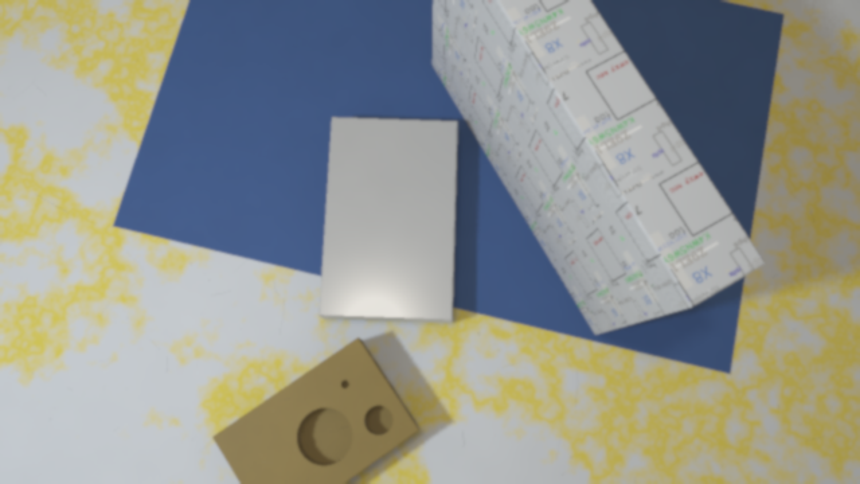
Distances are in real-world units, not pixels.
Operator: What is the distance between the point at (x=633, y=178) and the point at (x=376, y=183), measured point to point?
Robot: 20 centimetres
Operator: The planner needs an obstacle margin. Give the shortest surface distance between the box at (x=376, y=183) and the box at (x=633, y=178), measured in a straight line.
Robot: 1 centimetre
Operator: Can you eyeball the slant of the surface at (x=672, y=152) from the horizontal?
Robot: 0 deg
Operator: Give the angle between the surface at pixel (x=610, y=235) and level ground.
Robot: 90 deg
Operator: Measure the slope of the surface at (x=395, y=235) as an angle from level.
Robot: 0 deg
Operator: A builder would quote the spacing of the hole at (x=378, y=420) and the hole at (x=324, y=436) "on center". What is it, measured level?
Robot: 3 centimetres
